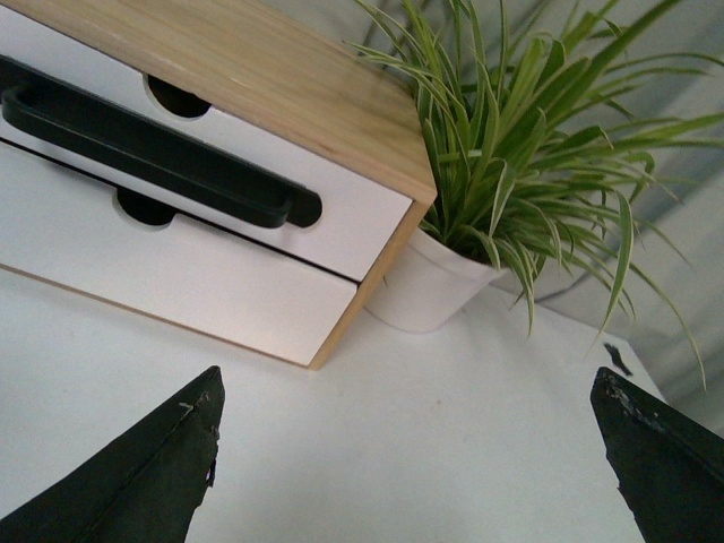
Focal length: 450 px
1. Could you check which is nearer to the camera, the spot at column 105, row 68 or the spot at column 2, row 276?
the spot at column 105, row 68
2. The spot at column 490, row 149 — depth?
0.408 meters
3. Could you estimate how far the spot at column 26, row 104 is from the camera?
0.239 meters
